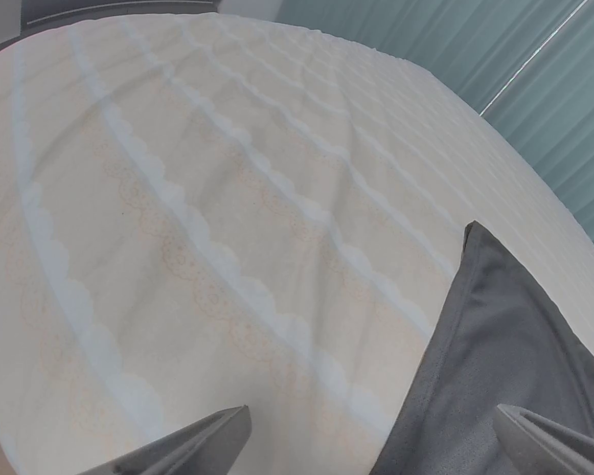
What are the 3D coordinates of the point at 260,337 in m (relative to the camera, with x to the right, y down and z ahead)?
(-0.020, 0.049, 0.130)

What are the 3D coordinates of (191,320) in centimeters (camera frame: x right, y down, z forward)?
(-5.3, 3.8, 12.5)

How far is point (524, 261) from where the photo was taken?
279 mm

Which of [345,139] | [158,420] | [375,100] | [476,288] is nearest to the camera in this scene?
[158,420]

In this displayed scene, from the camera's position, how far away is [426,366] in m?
0.141

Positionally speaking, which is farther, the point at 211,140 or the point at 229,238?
the point at 211,140

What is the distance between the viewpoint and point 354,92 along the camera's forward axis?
392 millimetres

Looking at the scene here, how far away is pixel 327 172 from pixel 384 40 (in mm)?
1695

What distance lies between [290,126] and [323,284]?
0.170 metres

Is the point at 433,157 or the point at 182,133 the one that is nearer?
the point at 182,133

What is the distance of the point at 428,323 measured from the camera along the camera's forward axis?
0.539 ft

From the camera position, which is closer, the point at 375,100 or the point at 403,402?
the point at 403,402

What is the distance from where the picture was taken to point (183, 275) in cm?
13.9

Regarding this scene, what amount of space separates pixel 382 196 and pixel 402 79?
58.0cm

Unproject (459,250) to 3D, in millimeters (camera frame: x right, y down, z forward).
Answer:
(159, 9, 231)

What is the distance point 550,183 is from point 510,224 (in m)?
1.263

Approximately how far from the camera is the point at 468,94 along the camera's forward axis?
119.0 centimetres

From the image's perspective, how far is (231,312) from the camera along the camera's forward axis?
0.440 feet

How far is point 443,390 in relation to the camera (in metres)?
0.131

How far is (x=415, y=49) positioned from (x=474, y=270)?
1633 mm

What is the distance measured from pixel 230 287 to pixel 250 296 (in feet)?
0.038

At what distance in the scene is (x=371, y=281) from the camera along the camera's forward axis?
17.3cm

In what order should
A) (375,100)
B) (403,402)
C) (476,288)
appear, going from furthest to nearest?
(375,100) → (476,288) → (403,402)
